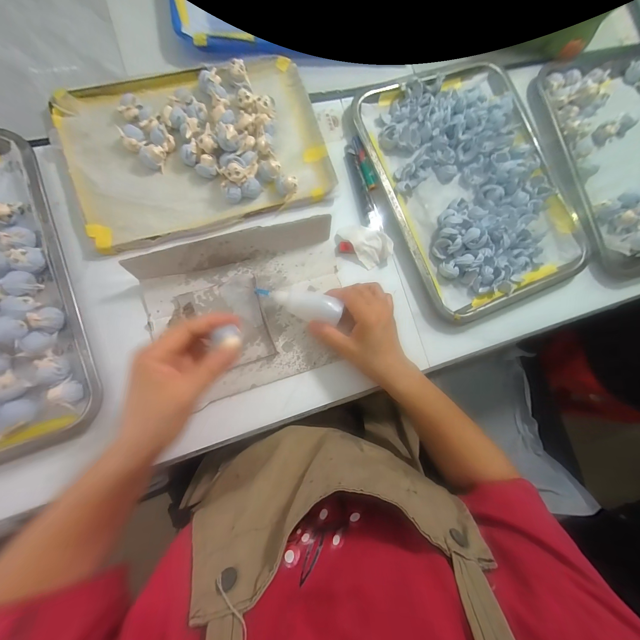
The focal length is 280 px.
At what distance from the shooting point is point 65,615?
0.654 feet

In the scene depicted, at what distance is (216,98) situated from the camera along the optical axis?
352mm

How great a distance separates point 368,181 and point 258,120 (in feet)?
0.53

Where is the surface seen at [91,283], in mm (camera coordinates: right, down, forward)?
(-265, -42, 322)

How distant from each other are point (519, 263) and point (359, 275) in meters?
0.23

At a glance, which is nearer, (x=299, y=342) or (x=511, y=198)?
(x=299, y=342)

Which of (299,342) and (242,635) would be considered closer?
(242,635)

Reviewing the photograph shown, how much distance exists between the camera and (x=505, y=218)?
1.280ft

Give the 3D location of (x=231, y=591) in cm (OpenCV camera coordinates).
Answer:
(-5.7, 17.5, 18.0)

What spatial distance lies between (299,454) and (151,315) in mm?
231

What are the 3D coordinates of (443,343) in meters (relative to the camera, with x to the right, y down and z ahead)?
(0.168, 0.032, 0.378)

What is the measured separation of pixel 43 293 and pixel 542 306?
0.88 meters

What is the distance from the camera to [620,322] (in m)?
0.85

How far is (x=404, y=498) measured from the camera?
0.23 meters

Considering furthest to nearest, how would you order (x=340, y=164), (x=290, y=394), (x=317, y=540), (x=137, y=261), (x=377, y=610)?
1. (x=340, y=164)
2. (x=290, y=394)
3. (x=137, y=261)
4. (x=317, y=540)
5. (x=377, y=610)

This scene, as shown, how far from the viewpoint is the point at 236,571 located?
7.51 inches

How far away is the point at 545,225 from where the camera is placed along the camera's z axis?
409mm

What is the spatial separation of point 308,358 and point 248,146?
0.895 feet

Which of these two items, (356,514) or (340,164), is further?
(340,164)

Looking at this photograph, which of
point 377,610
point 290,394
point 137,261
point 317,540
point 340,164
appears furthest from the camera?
point 340,164

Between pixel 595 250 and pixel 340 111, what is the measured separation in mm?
427

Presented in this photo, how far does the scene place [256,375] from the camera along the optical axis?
337 mm

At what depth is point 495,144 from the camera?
0.40 meters
